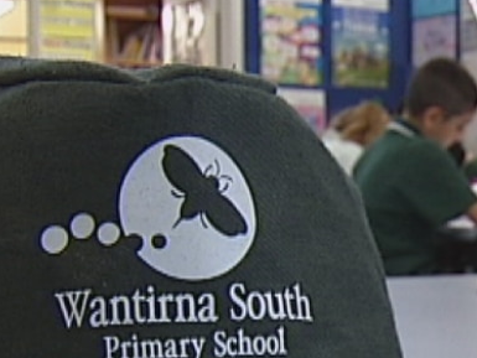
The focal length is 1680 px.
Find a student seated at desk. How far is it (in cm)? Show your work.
Position in the image: (428, 171)
Edges: (410, 273), (450, 60)
Size in the image = √((450 - 410)² + (273 - 60)²) = 217 px
Real size ≈ 58.4 cm
Depth = focal length · real size / size in the image = 1680 · 58.4 / 217 = 452.1 cm
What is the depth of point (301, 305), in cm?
167.7
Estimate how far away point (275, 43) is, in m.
6.548
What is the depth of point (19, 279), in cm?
164.3
